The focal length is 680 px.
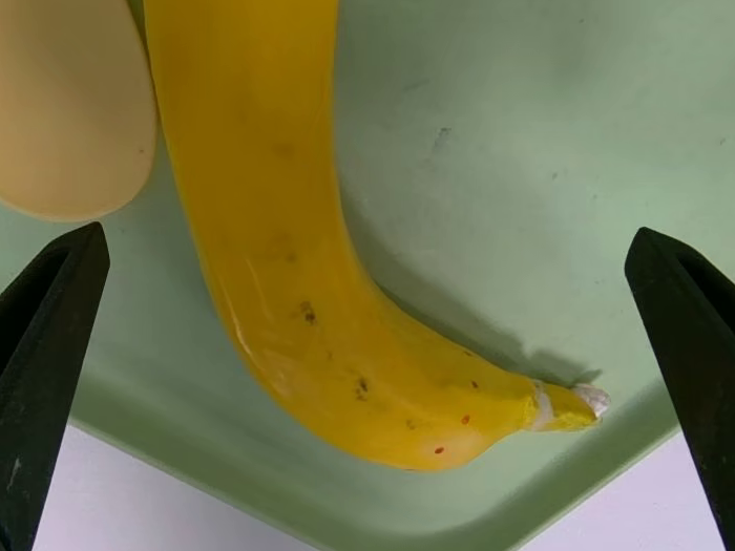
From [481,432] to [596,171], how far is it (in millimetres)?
69

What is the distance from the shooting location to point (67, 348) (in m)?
0.096

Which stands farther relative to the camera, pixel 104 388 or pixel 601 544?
pixel 601 544

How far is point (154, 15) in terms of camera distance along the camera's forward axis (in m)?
0.109

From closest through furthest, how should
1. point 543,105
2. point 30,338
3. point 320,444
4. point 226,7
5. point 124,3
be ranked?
point 30,338 < point 226,7 < point 124,3 < point 543,105 < point 320,444

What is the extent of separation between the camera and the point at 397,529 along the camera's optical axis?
0.222 meters

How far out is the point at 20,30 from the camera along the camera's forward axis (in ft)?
0.422

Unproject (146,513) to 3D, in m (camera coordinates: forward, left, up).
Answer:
(0.208, 0.070, -0.075)

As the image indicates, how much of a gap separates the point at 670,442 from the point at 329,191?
153 millimetres

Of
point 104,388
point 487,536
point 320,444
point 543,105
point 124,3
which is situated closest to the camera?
point 124,3

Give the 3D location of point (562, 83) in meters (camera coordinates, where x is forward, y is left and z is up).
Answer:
(0.155, -0.043, 0.043)

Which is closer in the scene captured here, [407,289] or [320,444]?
[407,289]

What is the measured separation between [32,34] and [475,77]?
0.303ft

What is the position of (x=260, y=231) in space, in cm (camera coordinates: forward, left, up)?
(12.4, 2.0, 0.8)

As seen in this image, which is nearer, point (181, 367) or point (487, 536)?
point (181, 367)

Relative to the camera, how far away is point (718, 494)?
0.095 meters

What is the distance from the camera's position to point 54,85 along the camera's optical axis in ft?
0.437

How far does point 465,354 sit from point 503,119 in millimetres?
57

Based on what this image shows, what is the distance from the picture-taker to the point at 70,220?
5.64 inches

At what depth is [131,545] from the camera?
0.214m

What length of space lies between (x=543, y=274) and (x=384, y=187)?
49mm

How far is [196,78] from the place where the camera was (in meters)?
0.110

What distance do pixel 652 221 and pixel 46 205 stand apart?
0.144 m
